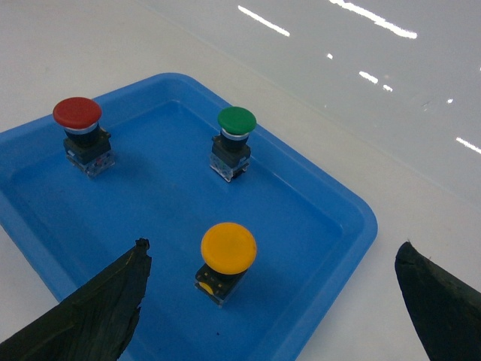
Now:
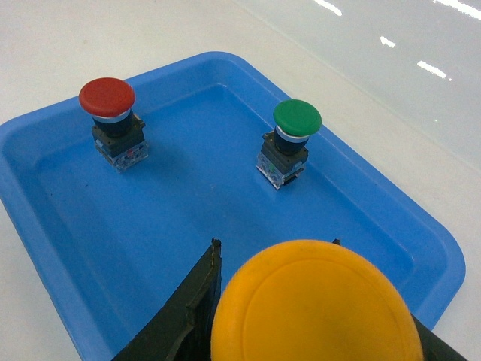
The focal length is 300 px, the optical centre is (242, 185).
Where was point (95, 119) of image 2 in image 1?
[67, 132]
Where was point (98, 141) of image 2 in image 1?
[69, 151]
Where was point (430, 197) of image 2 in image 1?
[355, 180]
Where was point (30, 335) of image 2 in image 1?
[22, 316]
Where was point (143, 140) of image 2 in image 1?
[109, 149]
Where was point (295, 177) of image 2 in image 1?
[243, 171]
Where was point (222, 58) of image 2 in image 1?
[174, 78]
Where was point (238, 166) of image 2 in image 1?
[194, 166]
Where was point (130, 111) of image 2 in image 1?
[97, 124]
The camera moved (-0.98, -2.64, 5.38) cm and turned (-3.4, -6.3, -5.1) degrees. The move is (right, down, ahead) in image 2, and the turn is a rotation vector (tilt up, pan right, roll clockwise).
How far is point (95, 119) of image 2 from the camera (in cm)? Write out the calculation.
Same point in image 1: (67, 132)
Lens distortion: small
Without the rotation = (67, 132) rotated by (3.4, 6.3, 5.1) degrees = (113, 103)
Shift in x = 113 - 95 = 18 px
Pixels from centre = 113 - 242 = -129 px
Depth = (focal length × move right - pixels from centre × move ahead) / shift = (300 × (-0.98) - (-129) × 5.38) / 18 = (-294 - (-694.02)) / 18 = 400.02 / 18 = 22.2 cm
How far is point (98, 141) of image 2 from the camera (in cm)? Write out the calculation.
Same point in image 1: (69, 151)
Lens distortion: small
Without the rotation = (69, 151) rotated by (3.4, 6.3, 5.1) degrees = (113, 122)
Shift in y = 122 - 141 = -19 px
Pixels from centre = 122 - 185 = -63 px
Depth = (focal length × move down - pixels from centre × move ahead) / shift = (300 × (-2.64) - (-63) × 5.38) / (-19) = (-792 - (-338.94)) / (-19) = -453.06 / (-19) = 23.8 cm
